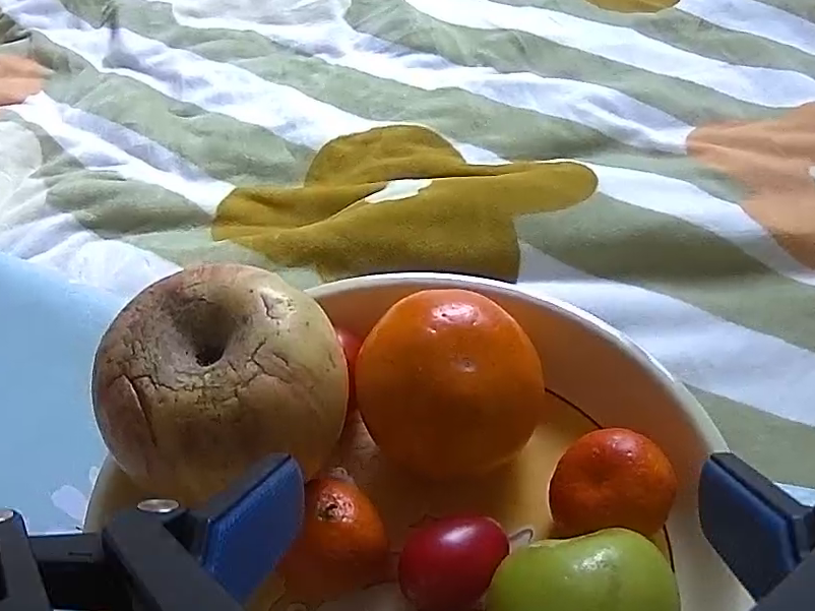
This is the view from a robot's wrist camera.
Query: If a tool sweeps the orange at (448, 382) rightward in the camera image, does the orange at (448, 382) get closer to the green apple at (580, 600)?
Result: yes
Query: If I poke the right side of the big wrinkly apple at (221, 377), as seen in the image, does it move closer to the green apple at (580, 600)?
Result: no
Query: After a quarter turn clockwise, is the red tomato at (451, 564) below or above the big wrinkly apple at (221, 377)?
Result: below
